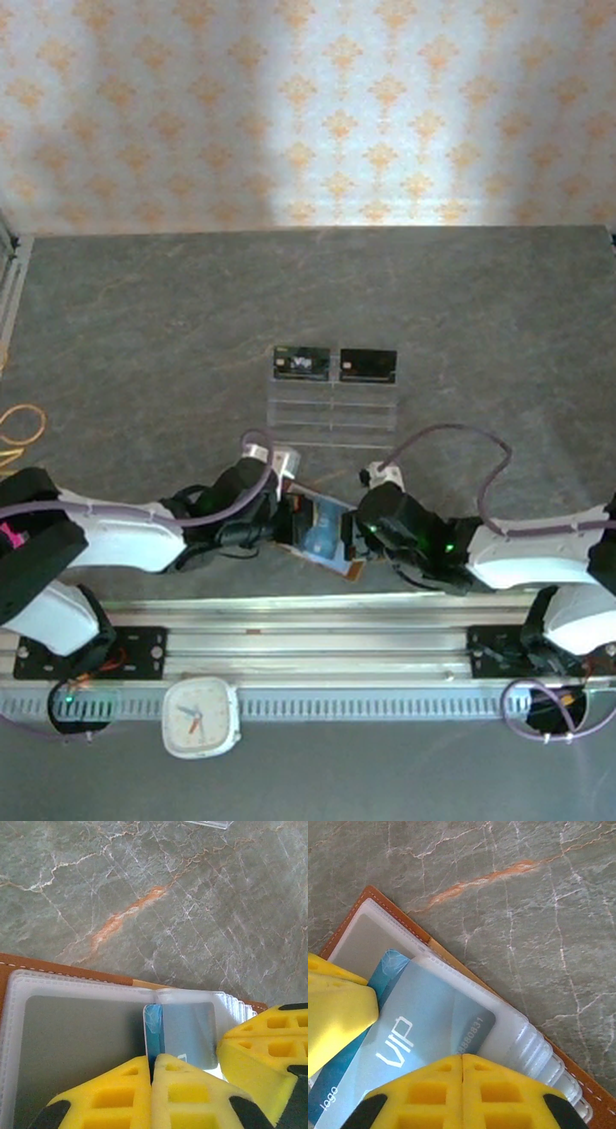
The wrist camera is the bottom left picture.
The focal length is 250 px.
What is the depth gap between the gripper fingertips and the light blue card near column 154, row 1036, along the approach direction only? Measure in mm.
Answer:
6 mm.
